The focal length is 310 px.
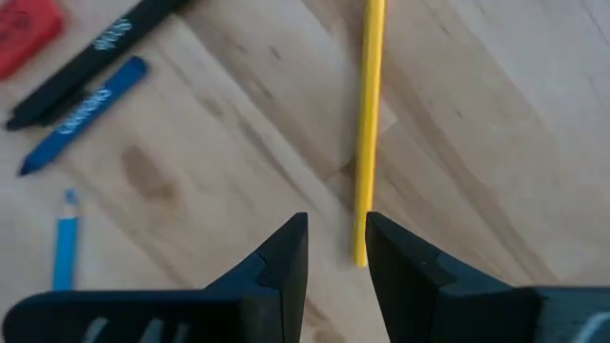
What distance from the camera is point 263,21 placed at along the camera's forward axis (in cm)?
13.6

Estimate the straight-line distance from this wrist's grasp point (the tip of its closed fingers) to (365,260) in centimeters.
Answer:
4.8

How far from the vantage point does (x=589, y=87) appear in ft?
0.420

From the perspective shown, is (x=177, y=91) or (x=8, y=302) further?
(x=8, y=302)

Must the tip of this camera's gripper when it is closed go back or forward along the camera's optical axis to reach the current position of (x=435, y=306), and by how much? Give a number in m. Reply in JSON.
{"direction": "back", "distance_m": 0.050}

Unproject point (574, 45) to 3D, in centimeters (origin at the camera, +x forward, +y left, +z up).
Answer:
(12.6, -10.9, 5.3)

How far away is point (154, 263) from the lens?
162 millimetres

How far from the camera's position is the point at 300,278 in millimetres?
81

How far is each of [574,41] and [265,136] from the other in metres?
0.136

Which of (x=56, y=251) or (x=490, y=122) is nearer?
(x=490, y=122)

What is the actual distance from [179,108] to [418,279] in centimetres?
12.9

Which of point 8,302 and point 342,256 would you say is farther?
point 8,302

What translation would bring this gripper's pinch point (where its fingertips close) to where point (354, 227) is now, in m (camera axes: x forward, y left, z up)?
(0.037, -0.010, -0.007)

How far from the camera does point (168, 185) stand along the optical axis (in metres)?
0.153

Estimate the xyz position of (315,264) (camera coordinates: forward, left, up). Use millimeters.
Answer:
(154, -2, -45)

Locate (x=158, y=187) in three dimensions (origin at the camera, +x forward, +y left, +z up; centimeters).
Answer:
(15.4, 7.6, -0.7)

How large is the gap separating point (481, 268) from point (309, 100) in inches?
4.47

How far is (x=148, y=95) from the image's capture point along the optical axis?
14.6 cm

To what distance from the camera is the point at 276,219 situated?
152 mm

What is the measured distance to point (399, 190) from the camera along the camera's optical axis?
0.471 feet

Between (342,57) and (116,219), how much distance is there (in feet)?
0.457

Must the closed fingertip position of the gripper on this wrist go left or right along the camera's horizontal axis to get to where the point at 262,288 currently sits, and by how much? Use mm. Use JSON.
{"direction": "left", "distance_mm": 19}

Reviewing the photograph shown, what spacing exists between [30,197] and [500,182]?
0.235 metres

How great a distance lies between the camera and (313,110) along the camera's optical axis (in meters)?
0.141

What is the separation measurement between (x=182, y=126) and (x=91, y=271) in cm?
9.7
